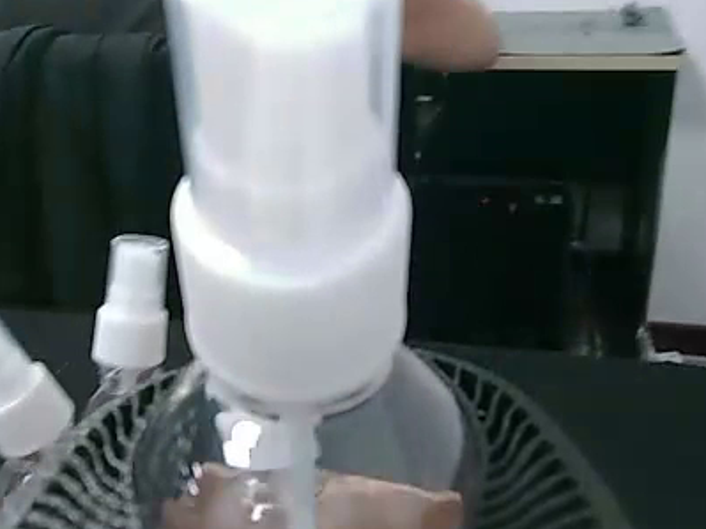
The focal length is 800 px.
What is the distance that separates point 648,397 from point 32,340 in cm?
38.7

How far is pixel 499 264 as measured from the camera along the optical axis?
1.87 meters

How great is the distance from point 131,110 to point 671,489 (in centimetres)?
52.3

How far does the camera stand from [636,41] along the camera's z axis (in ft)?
5.38

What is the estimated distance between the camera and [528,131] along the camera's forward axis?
5.792 ft

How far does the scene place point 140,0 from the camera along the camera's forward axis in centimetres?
74.7

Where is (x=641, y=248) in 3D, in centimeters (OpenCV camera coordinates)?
(65.6, -3.7, 183.0)

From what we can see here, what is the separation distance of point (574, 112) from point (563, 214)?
234mm

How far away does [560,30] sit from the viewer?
172.3cm

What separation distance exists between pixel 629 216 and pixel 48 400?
1.72 m

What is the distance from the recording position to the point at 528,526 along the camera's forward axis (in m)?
0.10

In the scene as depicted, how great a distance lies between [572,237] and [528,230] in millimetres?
102

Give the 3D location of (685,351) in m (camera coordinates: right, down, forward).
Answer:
(0.723, 0.188, 1.760)

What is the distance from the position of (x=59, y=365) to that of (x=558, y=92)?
1.43 meters

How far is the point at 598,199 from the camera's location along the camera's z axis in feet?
5.94

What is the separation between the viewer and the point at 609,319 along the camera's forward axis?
6.385 ft

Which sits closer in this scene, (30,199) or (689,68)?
(30,199)

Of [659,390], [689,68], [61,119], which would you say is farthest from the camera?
[689,68]

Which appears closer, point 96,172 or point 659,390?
point 659,390

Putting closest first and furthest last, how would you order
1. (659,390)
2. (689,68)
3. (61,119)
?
(659,390), (61,119), (689,68)

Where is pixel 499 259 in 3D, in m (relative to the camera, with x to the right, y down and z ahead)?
(0.342, -0.012, 1.865)

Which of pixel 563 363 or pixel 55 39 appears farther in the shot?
pixel 55 39

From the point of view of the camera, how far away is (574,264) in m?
1.90
